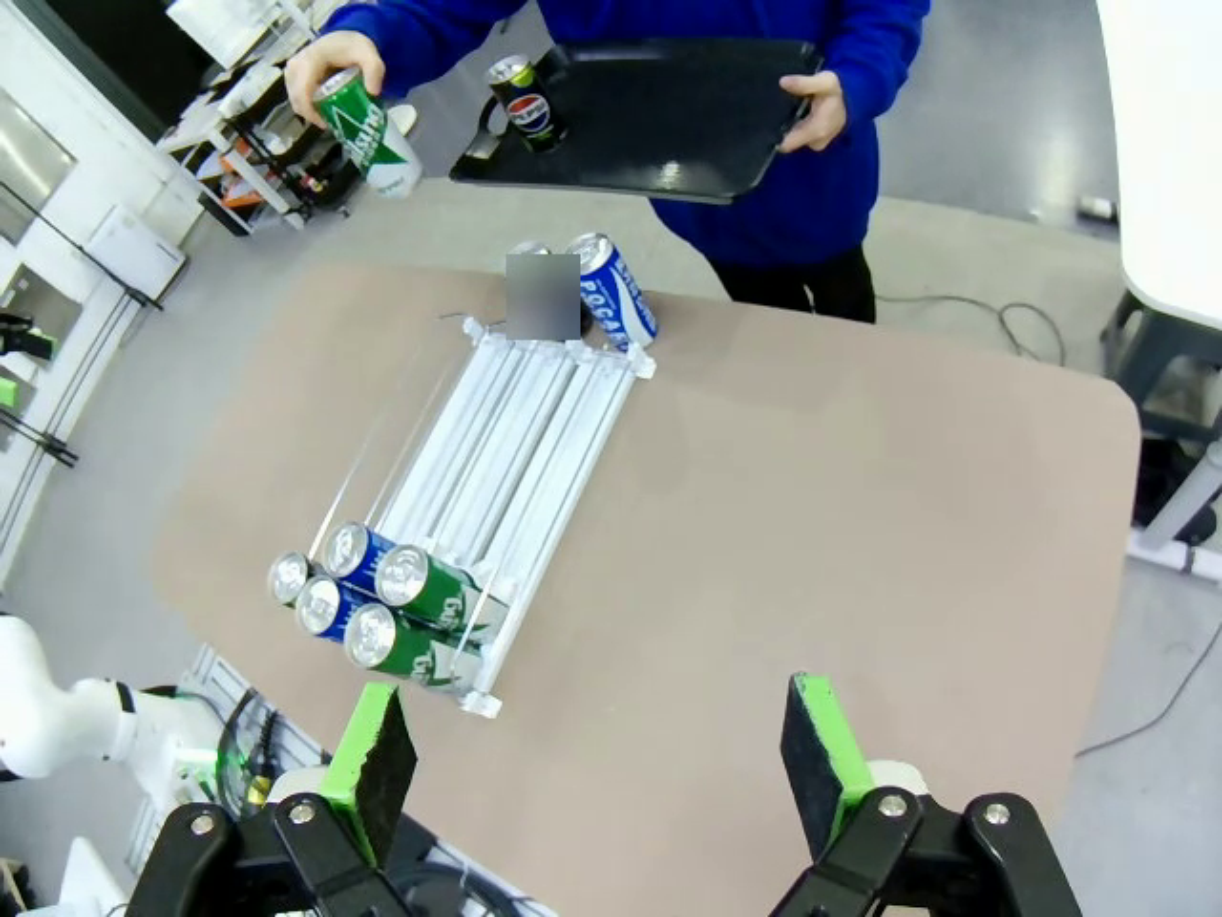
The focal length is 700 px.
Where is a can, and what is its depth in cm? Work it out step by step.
Position in the image: (613, 297)
Edge pixels: (586, 305), (632, 281)
Apparent size = √((632 - 586)² + (305 - 281)²) = 52 px
Real size ≈ 4.9 cm
Distance = focal length × real size / apparent size = 700 × 4.9 / 52 = 66.0 cm
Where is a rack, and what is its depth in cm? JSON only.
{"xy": [485, 491], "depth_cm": 70.6}
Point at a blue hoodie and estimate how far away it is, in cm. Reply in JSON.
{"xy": [808, 211], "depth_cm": 84.3}
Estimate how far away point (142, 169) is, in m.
3.092
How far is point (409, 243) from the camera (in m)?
2.409
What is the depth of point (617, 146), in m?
0.632
